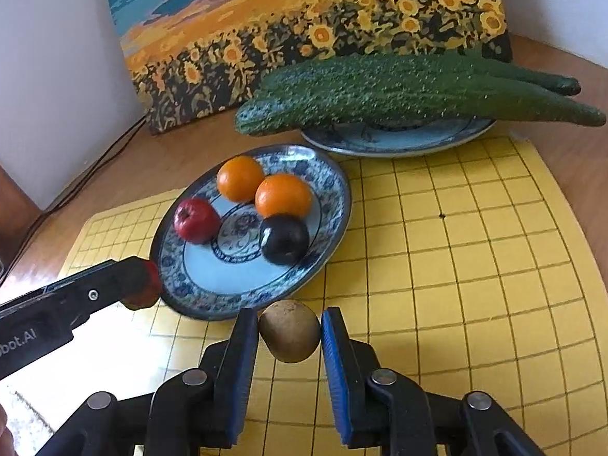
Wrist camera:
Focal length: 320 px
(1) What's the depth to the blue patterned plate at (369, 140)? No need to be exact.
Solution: 23 cm
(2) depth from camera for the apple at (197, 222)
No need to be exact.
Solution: 21 cm
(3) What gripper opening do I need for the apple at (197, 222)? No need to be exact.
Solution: 3 cm
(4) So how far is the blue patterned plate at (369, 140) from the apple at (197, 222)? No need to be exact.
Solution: 14 cm
